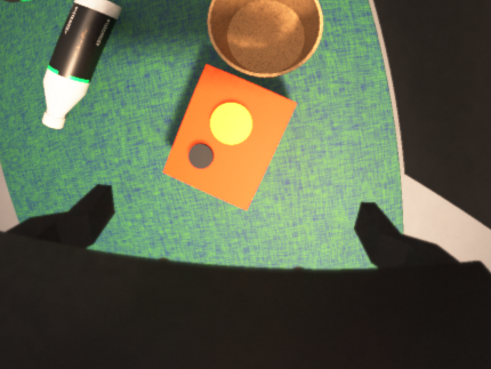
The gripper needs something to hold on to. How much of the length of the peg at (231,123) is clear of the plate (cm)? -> 0.6cm
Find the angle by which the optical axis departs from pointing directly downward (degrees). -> 16°
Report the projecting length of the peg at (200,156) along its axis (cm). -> 0.6cm
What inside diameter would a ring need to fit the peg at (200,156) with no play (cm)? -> 2.4cm
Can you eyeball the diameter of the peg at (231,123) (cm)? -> 3.8cm
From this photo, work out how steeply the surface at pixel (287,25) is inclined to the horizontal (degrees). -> 0°
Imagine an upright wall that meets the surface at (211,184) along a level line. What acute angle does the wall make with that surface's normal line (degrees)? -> 0°
